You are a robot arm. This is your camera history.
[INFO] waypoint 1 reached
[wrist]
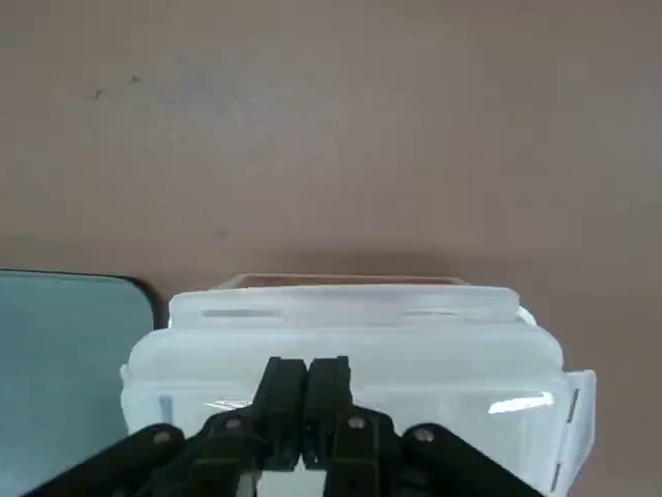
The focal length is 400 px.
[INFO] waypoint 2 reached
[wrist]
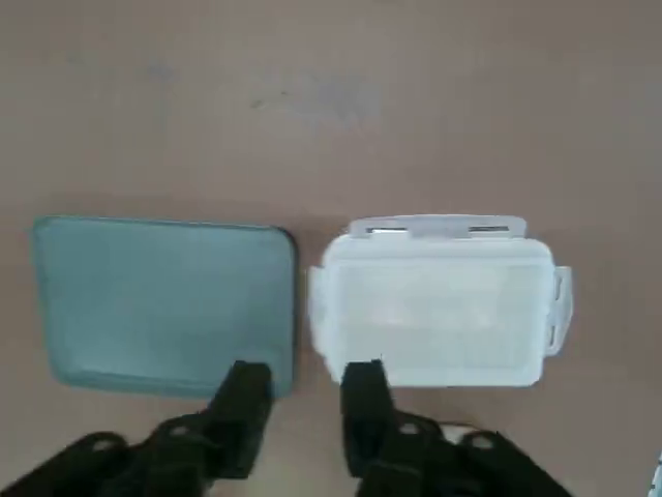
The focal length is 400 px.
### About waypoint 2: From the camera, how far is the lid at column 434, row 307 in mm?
roughly 407 mm

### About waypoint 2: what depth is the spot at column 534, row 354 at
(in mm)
roughly 418 mm

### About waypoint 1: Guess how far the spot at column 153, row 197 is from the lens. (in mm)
roughly 326 mm

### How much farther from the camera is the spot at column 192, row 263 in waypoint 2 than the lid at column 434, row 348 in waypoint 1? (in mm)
336 mm

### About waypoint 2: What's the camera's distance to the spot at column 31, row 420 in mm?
roughly 602 mm

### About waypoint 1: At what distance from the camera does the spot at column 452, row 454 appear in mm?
roughly 92 mm

